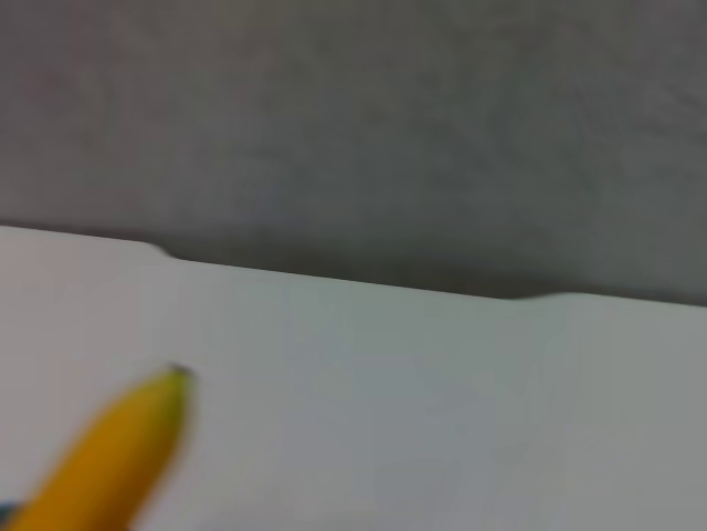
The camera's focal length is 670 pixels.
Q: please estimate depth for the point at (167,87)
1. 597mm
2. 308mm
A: 1.
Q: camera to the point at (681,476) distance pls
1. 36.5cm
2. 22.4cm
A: 1.
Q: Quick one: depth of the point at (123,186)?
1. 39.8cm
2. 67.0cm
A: 2.
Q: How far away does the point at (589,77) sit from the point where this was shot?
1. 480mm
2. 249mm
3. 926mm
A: 1.
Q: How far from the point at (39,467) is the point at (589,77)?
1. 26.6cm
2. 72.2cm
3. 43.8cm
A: 3.
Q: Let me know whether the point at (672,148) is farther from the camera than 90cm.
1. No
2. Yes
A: 1.
